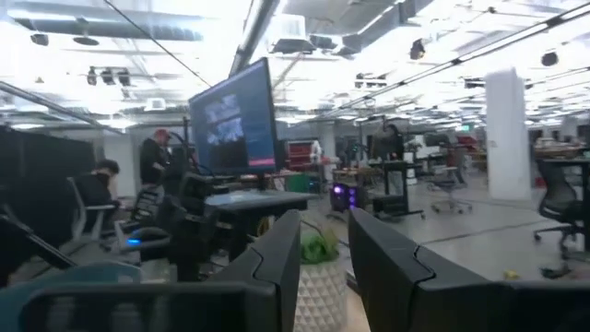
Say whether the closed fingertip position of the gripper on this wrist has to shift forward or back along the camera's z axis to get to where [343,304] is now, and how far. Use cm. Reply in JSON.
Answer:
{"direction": "forward", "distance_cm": 45.1}

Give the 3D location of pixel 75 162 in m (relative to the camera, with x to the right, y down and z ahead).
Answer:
(-2.647, -0.050, 3.554)

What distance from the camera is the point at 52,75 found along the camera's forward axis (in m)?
4.955

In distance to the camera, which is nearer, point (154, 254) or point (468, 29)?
point (154, 254)

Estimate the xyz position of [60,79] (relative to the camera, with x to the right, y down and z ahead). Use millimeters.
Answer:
(-4079, -1509, 5128)

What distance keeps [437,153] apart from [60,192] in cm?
586.4

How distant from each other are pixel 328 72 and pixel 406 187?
2.553 m

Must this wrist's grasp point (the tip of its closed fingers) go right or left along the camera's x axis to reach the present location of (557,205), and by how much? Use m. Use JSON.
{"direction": "right", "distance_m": 2.613}

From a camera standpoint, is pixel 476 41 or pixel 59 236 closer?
pixel 59 236

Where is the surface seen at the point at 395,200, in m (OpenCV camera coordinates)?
(1.727, 0.581, 5.161)

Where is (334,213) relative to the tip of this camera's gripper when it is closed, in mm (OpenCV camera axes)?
(706, 852, 5495)

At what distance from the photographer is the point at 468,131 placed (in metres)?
5.803

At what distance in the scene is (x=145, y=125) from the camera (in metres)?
5.455

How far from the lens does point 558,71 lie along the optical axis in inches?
198.83

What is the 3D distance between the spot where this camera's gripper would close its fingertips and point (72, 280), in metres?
0.704

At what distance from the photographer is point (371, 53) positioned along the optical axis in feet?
17.494

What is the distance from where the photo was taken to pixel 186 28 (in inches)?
161.46

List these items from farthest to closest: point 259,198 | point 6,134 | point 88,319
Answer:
point 6,134
point 259,198
point 88,319

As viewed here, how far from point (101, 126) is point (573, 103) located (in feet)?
27.275

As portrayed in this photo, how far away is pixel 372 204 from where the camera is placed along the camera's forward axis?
523.3 centimetres

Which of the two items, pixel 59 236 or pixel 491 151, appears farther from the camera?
pixel 491 151

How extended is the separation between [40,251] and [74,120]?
19.426 ft

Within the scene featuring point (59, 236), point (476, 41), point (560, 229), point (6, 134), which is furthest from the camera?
point (476, 41)

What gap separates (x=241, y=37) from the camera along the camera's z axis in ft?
14.247

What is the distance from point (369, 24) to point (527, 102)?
10.991 feet

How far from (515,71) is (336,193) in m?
3.638

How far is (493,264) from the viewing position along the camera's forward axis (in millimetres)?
2974
